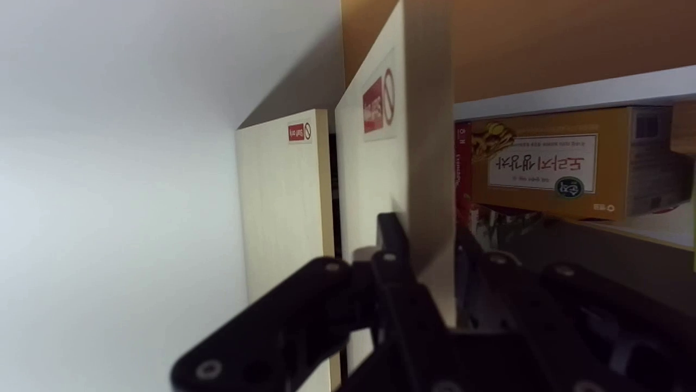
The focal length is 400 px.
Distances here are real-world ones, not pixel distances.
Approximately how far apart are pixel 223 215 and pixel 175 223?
112 mm

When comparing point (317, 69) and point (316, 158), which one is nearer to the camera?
point (316, 158)

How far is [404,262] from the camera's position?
125mm

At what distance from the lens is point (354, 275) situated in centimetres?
12.5

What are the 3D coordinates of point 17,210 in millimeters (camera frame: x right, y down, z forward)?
(-663, 26, 797)

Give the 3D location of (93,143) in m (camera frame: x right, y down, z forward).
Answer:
(-0.546, -0.116, 0.848)

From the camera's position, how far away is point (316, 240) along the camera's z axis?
0.566 metres

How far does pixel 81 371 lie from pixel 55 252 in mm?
275

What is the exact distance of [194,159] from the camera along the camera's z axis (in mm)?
958

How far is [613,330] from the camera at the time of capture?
107 millimetres

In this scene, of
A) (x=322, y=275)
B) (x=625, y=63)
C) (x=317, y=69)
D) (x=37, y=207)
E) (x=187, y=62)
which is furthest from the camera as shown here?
(x=317, y=69)

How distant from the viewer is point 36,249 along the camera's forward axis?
81.9cm

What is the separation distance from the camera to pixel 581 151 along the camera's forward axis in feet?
0.999

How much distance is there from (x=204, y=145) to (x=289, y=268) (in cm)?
43.9

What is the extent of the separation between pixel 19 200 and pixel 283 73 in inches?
25.09

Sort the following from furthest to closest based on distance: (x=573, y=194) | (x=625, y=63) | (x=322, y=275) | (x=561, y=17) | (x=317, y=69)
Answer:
(x=317, y=69) > (x=561, y=17) > (x=625, y=63) > (x=573, y=194) > (x=322, y=275)

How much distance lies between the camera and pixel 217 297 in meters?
1.026

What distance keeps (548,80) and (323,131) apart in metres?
0.358

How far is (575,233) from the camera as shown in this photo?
0.449m

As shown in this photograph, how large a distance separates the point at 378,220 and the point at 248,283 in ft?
3.101

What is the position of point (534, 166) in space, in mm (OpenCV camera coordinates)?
(158, -27, 341)

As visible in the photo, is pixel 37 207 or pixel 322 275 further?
pixel 37 207

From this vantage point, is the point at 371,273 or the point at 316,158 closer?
the point at 371,273
